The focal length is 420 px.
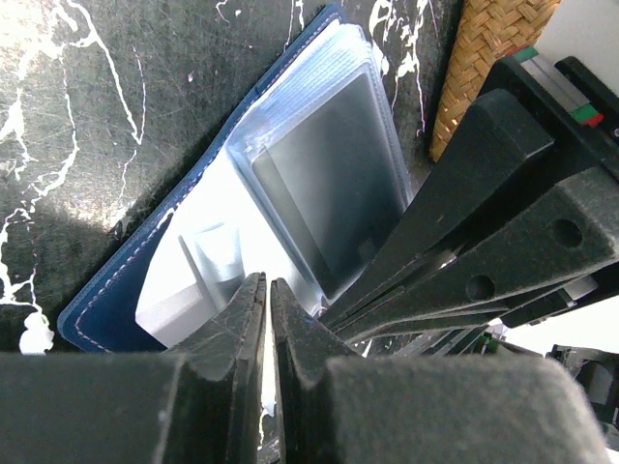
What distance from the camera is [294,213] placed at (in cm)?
15.5

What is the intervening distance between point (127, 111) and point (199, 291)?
0.193 feet

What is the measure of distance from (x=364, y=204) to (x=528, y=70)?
0.08m

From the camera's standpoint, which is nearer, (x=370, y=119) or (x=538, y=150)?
(x=538, y=150)

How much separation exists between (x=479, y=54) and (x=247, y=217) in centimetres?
19.0

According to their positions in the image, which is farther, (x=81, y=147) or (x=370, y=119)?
(x=370, y=119)

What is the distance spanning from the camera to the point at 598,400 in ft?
1.26

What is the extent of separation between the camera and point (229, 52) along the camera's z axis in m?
0.14

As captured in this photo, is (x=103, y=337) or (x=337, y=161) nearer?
(x=103, y=337)

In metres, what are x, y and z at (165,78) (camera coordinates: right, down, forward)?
(-0.043, -0.045, 0.120)

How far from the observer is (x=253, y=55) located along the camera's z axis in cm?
14.5

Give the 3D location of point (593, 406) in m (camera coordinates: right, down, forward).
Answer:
(0.248, 0.153, 0.384)

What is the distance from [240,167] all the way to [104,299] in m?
0.06

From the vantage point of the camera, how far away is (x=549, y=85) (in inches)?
4.56

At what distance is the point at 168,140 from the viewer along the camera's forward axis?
12.5 centimetres

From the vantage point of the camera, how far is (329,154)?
0.15 meters

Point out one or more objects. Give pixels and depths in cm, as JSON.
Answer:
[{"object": "blue-grey card", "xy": [335, 188], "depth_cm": 16.2}]

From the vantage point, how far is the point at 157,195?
12.6cm
